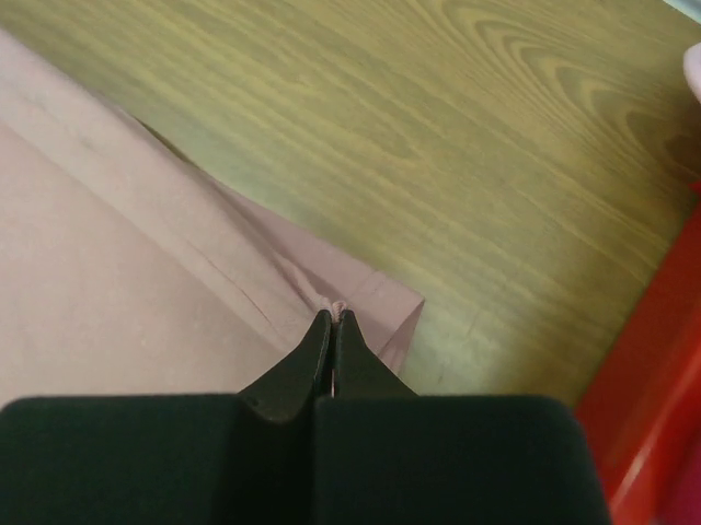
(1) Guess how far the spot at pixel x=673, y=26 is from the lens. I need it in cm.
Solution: 21 centimeters.
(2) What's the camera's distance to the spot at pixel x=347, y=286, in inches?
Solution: 8 inches.
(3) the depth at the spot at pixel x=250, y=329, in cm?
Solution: 22 centimeters.
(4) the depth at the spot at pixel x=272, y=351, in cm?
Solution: 21 centimeters.
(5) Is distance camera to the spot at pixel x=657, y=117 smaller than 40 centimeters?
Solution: Yes.
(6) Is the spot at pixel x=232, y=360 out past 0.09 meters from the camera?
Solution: Yes.
